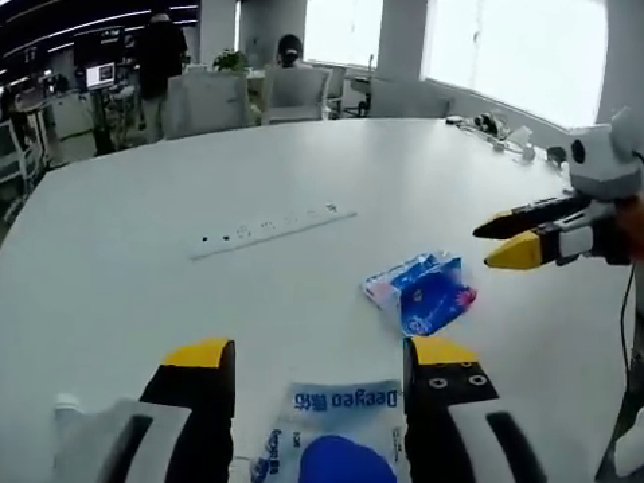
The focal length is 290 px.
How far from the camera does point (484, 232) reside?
0.816 ft

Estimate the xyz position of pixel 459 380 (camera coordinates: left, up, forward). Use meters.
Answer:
(-0.044, -0.046, 0.077)

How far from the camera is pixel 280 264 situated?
1.258 ft

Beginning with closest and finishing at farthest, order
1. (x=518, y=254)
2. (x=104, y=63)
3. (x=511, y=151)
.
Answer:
1. (x=518, y=254)
2. (x=511, y=151)
3. (x=104, y=63)

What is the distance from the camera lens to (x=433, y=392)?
0.073 m

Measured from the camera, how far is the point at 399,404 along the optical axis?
0.218 metres

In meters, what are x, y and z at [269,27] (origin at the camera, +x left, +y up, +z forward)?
(1.008, 4.046, 4.211)

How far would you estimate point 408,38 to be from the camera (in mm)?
2241

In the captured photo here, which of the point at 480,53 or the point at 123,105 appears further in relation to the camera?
the point at 123,105

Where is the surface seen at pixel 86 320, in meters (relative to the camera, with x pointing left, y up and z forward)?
(0.292, -0.108, 0.253)

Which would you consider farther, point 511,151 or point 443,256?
point 511,151

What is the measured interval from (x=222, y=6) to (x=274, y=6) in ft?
3.537

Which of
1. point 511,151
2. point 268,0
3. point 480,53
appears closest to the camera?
point 511,151

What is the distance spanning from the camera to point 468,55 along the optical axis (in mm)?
1874

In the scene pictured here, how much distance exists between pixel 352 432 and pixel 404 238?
321 mm

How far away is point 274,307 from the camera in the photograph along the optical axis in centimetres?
32.4

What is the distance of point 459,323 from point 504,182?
0.625 metres

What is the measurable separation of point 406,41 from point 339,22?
1288mm

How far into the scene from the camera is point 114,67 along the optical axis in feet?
6.631

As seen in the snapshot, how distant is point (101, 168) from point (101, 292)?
0.513 metres

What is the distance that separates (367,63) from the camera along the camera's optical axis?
2874 mm

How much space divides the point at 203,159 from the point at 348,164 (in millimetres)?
373
